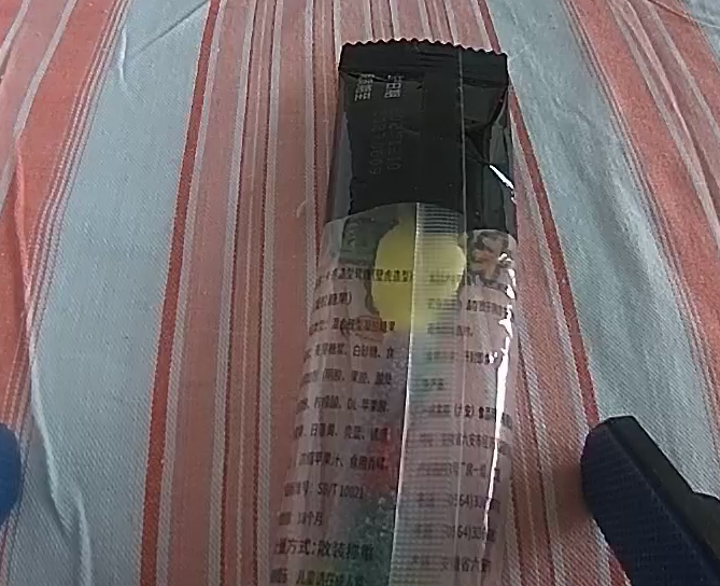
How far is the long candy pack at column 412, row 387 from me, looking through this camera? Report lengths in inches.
approx. 4 in

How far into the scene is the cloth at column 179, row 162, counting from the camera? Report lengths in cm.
approx. 15 cm

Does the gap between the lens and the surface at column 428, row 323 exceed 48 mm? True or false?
true

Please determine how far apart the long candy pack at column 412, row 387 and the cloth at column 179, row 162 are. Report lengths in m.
approx. 0.08 m

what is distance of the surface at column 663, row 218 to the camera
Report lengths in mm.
approx. 148 mm

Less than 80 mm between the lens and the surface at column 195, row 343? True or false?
false

